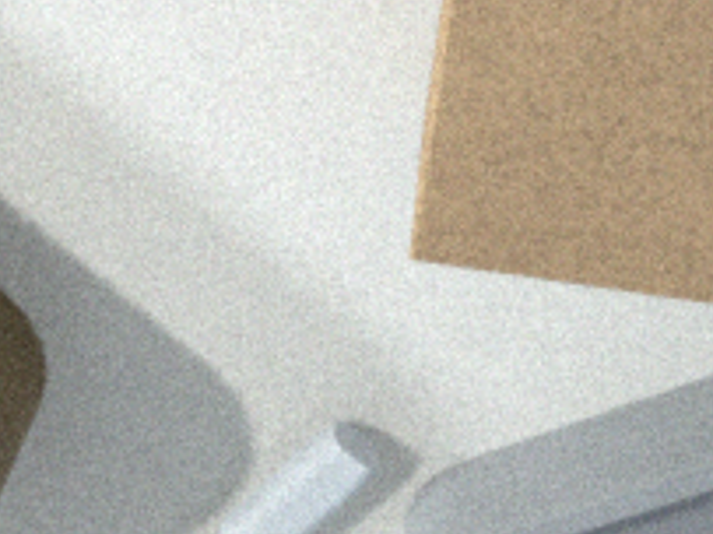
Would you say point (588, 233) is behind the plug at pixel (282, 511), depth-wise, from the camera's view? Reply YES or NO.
NO
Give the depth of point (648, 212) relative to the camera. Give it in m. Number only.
0.240
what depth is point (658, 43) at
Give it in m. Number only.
0.226
